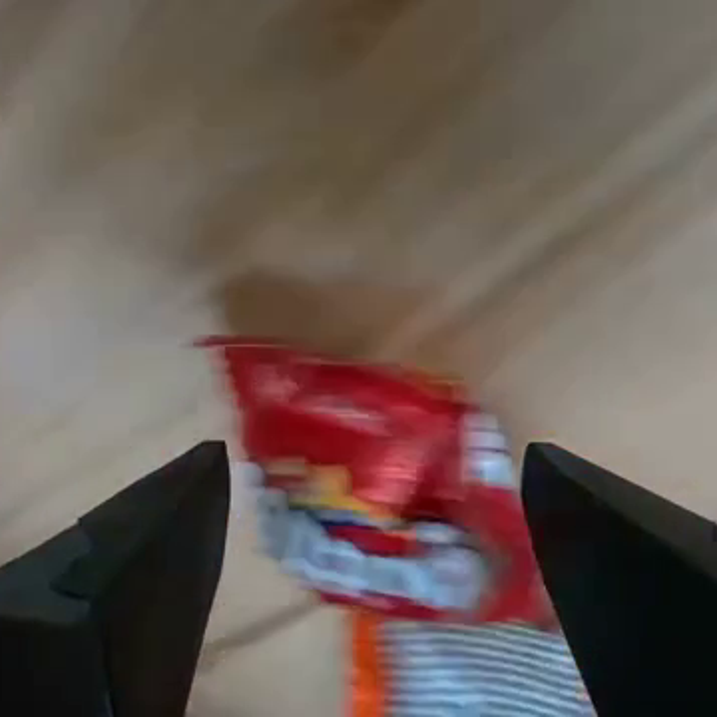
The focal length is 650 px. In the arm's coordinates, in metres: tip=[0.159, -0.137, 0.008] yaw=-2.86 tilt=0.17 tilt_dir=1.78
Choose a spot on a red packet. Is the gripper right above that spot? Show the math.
Red packet: at (369, 488)
Where the gripper would land: (384, 476)
Error right in the image ≈ -0.003 m
Error up in the image ≈ 0.006 m
Image right, in the arm's axes = (cos(yaw), sin(yaw)) = (cos(-2.86), sin(-2.86)) = (-0.961, -0.278)
Image up, in the arm's axes = (-sin(yaw), cos(yaw)) = (0.278, -0.961)
Move = error right * image right + error up * image up = -0.003 * (-0.961, -0.278) + 0.006 * (0.278, -0.961) = (0.005, -0.005) m
Goal = tip + move = (0.159, -0.137) + (0.005, -0.005) = (0.164, -0.142) m
Distance to move = sqrt(0.005^2 + (-0.005)^2) = 0.007 m
Lined up (within 0.02 m)? 0.007 < 0.02, so yes
